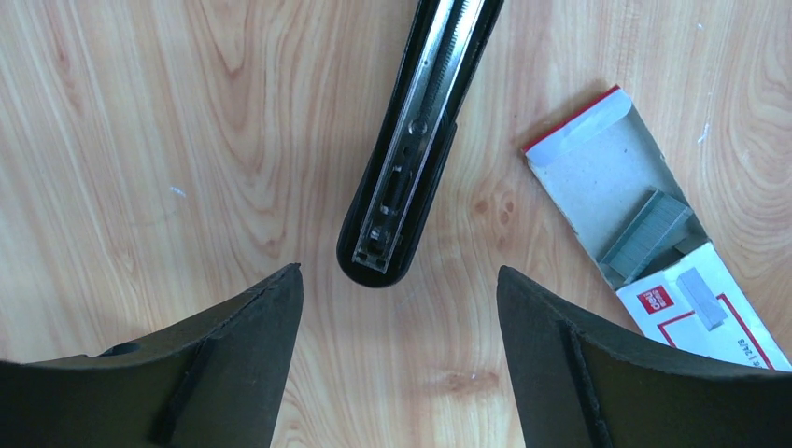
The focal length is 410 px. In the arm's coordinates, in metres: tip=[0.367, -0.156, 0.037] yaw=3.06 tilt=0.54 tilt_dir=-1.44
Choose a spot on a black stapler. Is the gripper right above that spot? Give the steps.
Black stapler: at (452, 22)
Going straight down, the gripper lands at: (399, 275)
Error right in the image ≈ 0.015 m
Error up in the image ≈ 0.085 m
Image right, in the arm's axes = (cos(yaw), sin(yaw)) = (cos(3.06), sin(3.06)) = (-0.997, 0.082)
Image up, in the arm's axes = (-sin(yaw), cos(yaw)) = (-0.082, -0.997)
Move = error right × image right + error up × image up = 0.015 × (-0.997, 0.082) + 0.085 × (-0.082, -0.997) = (-0.022, -0.084) m
New position = tip + move = (0.367, -0.156) + (-0.022, -0.084) = (0.345, -0.240) m
Length of the move = √((-0.022)² + (-0.084)²) = 0.087 m
Lined up (within 0.02 m)? 0.087 ≥ 0.02, so no
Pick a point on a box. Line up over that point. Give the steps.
Box: at (598, 165)
Going straight down, the gripper lands at: (399, 275)
Error right in the image ≈ 0.072 m
Error up in the image ≈ 0.038 m
Image right, in the arm's axes = (cos(yaw), sin(yaw)) = (cos(3.06), sin(3.06)) = (-0.997, 0.082)
Image up, in the arm's axes = (-sin(yaw), cos(yaw)) = (-0.082, -0.997)
Move = error right × image right + error up × image up = 0.072 × (-0.997, 0.082) + 0.038 × (-0.082, -0.997) = (-0.075, -0.032) m
New position = tip + move = (0.367, -0.156) + (-0.075, -0.032) = (0.292, -0.188) m
Length of the move = √((-0.075)² + (-0.032)²) = 0.082 m
Lined up to begin with (within 0.02 m)? 0.082 ≥ 0.02, so no
